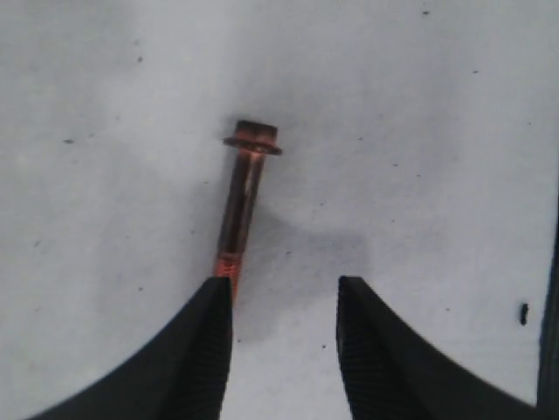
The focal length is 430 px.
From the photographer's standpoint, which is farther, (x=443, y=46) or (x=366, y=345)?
(x=443, y=46)

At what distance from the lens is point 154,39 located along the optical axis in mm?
152

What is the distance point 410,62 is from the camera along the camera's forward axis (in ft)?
0.536

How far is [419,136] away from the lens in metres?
0.165

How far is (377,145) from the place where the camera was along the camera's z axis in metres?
0.163

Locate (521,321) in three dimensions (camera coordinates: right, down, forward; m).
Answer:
(0.096, 0.051, 0.172)

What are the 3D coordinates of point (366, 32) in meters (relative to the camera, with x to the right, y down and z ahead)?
(0.032, -0.059, 0.161)

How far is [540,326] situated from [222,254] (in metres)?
0.129

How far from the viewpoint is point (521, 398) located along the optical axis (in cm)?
17.2

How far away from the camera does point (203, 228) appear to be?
157 millimetres

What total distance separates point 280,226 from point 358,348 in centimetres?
7.1

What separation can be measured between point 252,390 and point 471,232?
10.3cm

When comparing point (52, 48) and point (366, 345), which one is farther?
point (52, 48)

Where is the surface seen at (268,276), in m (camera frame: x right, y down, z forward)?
(-0.004, 0.032, 0.161)

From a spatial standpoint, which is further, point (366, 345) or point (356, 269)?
point (356, 269)

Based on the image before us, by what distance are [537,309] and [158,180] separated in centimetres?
15.5

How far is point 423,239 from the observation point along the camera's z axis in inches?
6.56

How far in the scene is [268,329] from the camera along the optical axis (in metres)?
0.162

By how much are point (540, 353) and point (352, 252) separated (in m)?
0.087

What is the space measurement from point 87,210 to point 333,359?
0.105 m

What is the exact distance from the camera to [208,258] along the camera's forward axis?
15.8 cm
